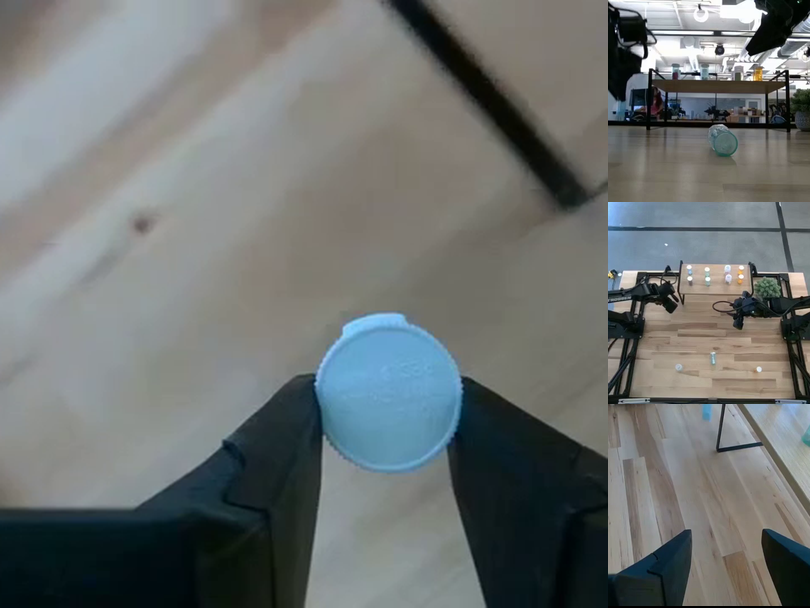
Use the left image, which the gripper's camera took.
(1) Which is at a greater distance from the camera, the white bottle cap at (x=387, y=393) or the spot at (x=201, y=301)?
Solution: The spot at (x=201, y=301).
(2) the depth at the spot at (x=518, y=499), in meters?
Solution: About 0.071 m.
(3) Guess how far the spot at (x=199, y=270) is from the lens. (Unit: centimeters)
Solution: About 19.1 cm.
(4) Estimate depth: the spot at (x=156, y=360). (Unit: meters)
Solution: About 0.194 m.
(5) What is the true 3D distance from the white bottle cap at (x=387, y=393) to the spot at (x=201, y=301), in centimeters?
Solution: About 11.0 cm.
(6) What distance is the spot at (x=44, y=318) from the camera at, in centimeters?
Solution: About 20.1 cm.
